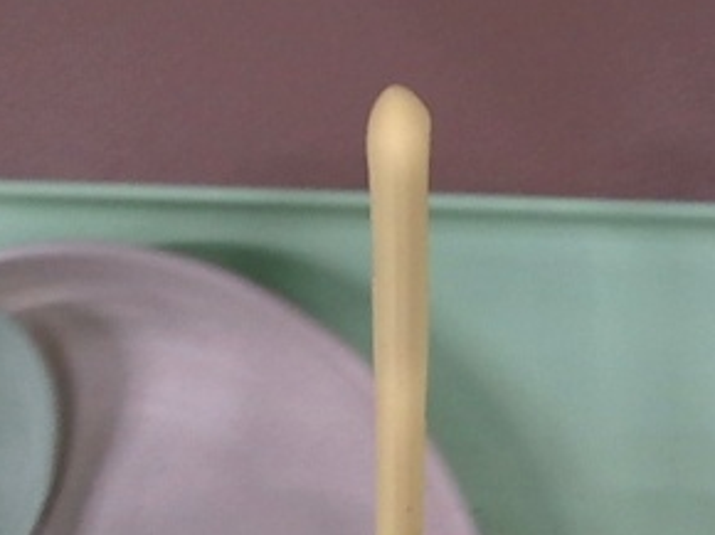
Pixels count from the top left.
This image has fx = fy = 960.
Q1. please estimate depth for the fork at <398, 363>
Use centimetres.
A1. ~11.8 centimetres.

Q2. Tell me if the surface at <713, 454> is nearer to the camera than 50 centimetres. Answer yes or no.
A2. Yes.

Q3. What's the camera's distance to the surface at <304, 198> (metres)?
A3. ~0.230 metres.

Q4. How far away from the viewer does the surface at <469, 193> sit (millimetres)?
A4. ~231 millimetres.

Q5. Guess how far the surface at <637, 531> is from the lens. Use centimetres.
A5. ~22.0 centimetres.

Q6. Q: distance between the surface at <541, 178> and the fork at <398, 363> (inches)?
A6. ~4.7 inches.

